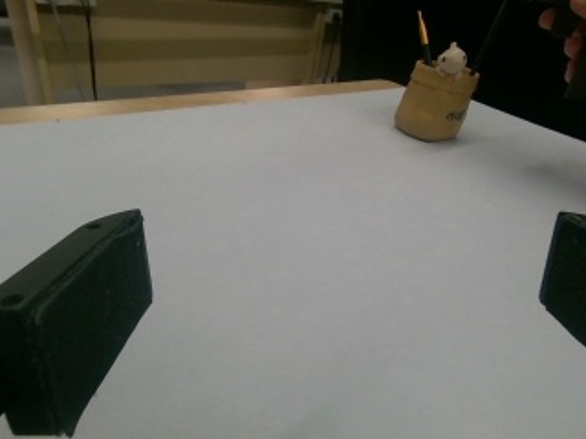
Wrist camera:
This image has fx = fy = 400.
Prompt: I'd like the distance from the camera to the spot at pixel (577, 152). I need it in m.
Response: about 0.497 m

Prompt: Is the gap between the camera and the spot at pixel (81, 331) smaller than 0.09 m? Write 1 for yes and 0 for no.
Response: 1

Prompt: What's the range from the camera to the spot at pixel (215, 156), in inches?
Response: about 13.9 in

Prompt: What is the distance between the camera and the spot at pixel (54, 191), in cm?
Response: about 27.3 cm

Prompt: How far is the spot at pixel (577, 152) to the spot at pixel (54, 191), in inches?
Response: about 22.8 in

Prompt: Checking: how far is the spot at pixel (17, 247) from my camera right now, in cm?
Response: about 22.2 cm

